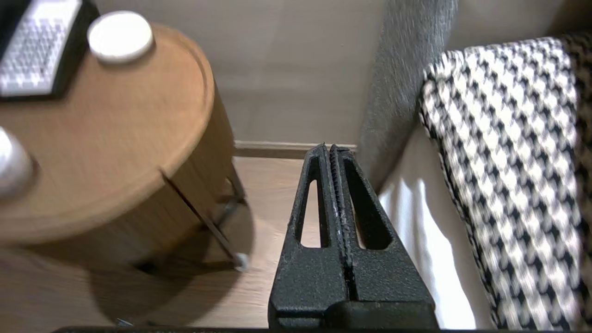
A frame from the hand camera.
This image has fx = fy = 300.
- Depth of pixel (52, 299) minus depth of pixel (219, 112)?
- 14.8 in
